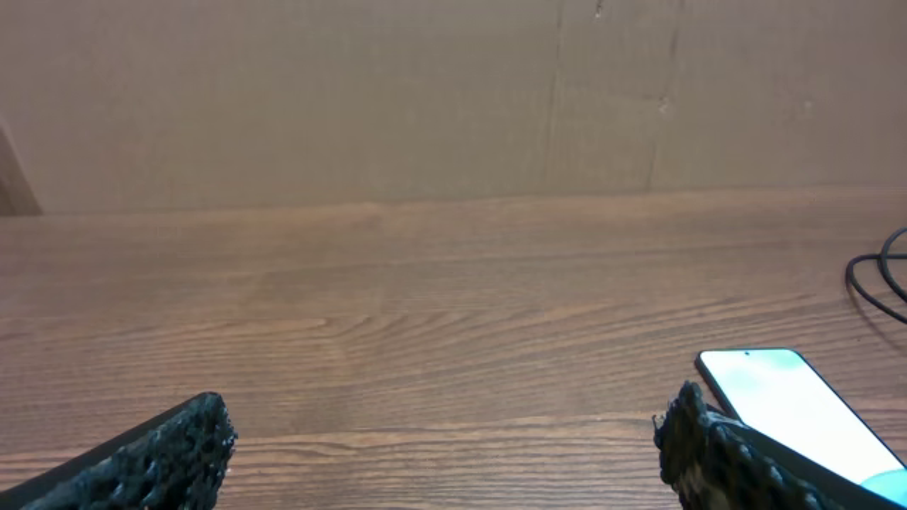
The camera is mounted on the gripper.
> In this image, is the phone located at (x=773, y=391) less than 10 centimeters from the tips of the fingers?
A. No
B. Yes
A
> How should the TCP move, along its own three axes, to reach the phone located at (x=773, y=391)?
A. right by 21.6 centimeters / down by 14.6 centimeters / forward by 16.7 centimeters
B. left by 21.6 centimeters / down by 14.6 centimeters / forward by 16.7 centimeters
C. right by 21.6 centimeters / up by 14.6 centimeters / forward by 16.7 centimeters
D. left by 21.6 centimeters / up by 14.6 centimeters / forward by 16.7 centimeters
A
